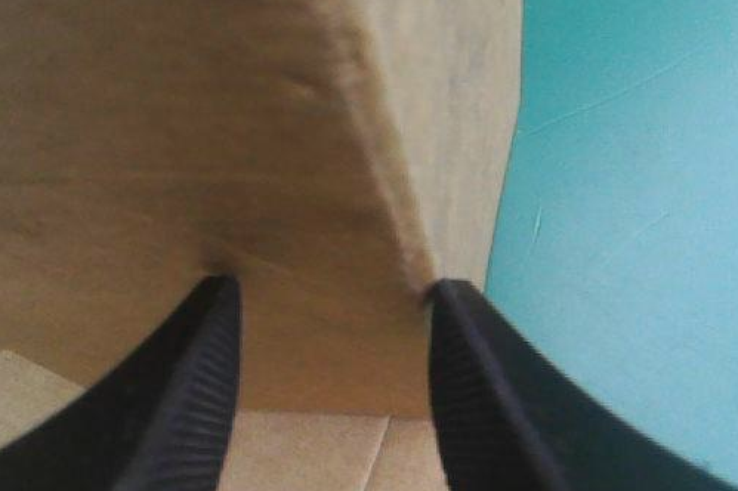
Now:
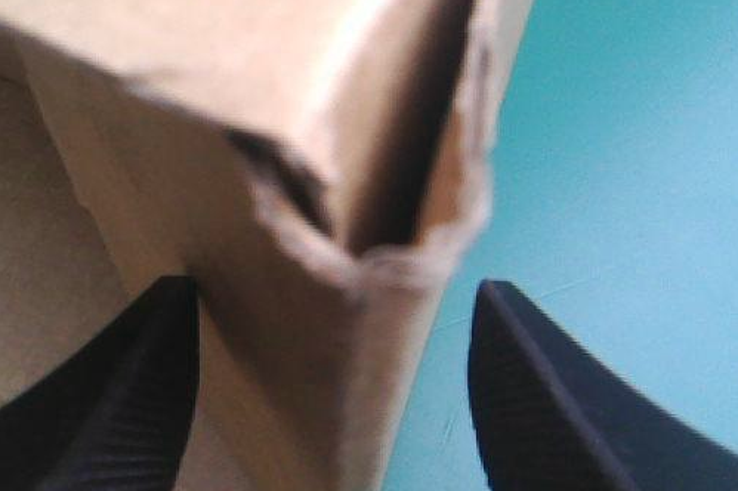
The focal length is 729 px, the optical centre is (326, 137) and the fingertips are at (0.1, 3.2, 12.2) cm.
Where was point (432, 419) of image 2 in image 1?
[523, 217]
